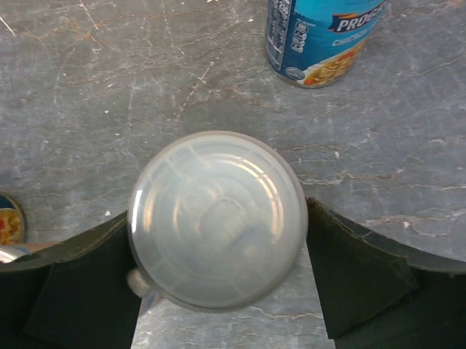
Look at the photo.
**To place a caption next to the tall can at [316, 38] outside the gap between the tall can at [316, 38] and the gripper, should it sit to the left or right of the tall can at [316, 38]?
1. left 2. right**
2

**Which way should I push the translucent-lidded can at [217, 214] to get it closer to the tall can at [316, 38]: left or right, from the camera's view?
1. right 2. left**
1

